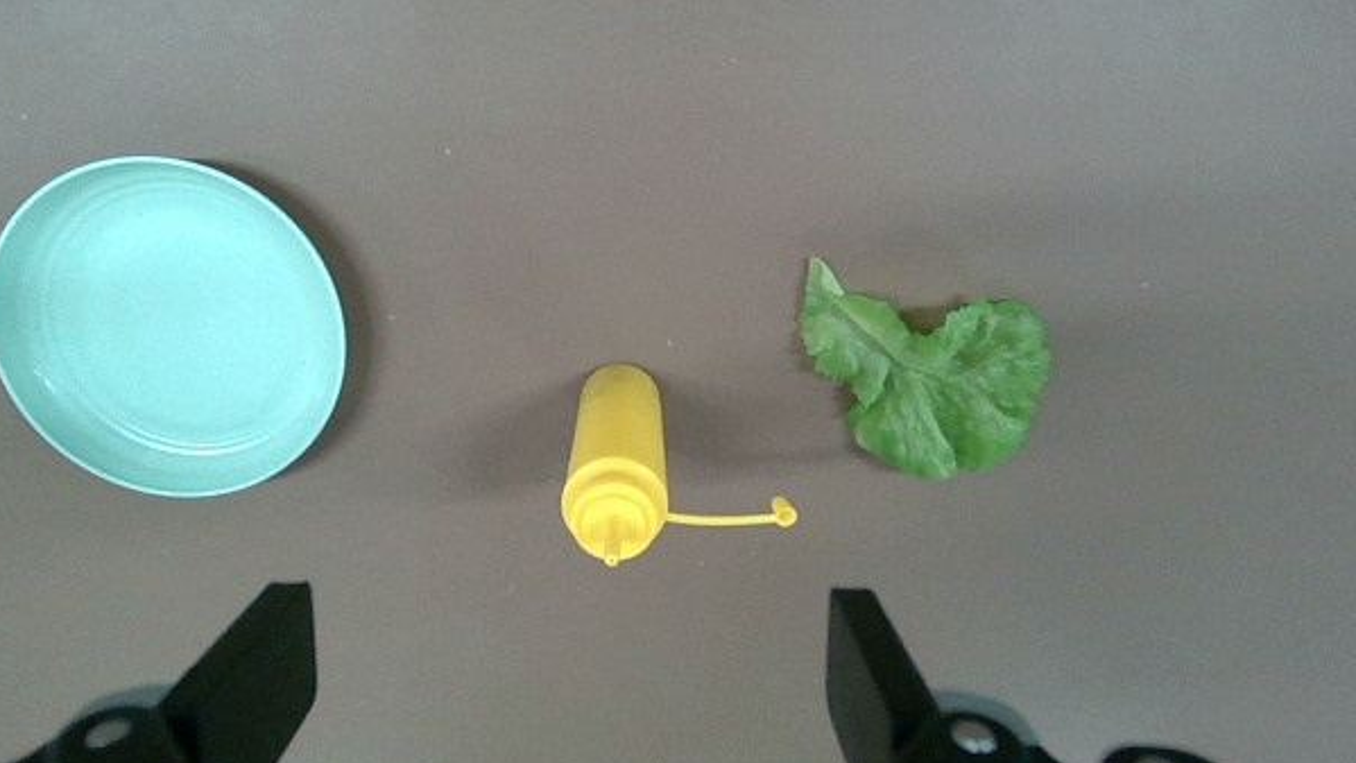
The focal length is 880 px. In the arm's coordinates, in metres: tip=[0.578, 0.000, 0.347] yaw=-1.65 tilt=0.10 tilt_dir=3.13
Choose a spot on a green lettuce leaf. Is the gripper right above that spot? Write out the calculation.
Green lettuce leaf: pixel (945, 397)
Going straight down, the gripper lands at: (607, 263)
Error right in the image ≈ 0.197 m
Error up in the image ≈ -0.081 m
Image right, in the arm's axes = (cos(yaw), sin(yaw)) = (cos(-1.65), sin(-1.65)) = (-0.079, -0.997)
Image up, in the arm's axes = (-sin(yaw), cos(yaw)) = (0.997, -0.079)
Move = error right × image right + error up × image up = 0.197 × (-0.079, -0.997) + (-0.081) × (0.997, -0.079) = (-0.096, -0.190) m
Goal = tip + move = (0.578, 0.000) + (-0.096, -0.190) = (0.482, -0.190) m
Distance to move = √((-0.096)² + (-0.190)²) = 0.213 m
Lined up (within 0.02 m)? 0.213 ≥ 0.02, so no
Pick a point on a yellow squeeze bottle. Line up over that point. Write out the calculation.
Yellow squeeze bottle: pixel (614, 499)
Going straight down, the gripper lands at: (607, 263)
Error right in the image ≈ 0.004 m
Error up in the image ≈ -0.076 m
Image right, in the arm's axes = (cos(yaw), sin(yaw)) = (cos(-1.65), sin(-1.65)) = (-0.079, -0.997)
Image up, in the arm's axes = (-sin(yaw), cos(yaw)) = (0.997, -0.079)
Move = error right × image right + error up × image up = 0.004 × (-0.079, -0.997) + (-0.076) × (0.997, -0.079) = (-0.076, 0.002) m
Goal = tip + move = (0.578, 0.000) + (-0.076, 0.002) = (0.502, 0.002) m
Distance to move = √((-0.076)² + 0.002²) = 0.076 m
Lined up before moving (within 0.02 m)? 0.076 ≥ 0.02, so no
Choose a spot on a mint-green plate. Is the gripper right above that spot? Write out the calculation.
Mint-green plate: pixel (161, 313)
Going straight down, the gripper lands at: (607, 263)
Error right in the image ≈ -0.257 m
Error up in the image ≈ -0.025 m
Image right, in the arm's axes = (cos(yaw), sin(yaw)) = (cos(-1.65), sin(-1.65)) = (-0.079, -0.997)
Image up, in the arm's axes = (-sin(yaw), cos(yaw)) = (0.997, -0.079)
Move = error right × image right + error up × image up = -0.257 × (-0.079, -0.997) + (-0.025) × (0.997, -0.079) = (-0.005, 0.258) m
Goal = tip + move = (0.578, 0.000) + (-0.005, 0.258) = (0.573, 0.258) m
Distance to move = √((-0.005)² + 0.258²) = 0.258 m
Lined up (within 0.02 m)? 0.258 ≥ 0.02, so no
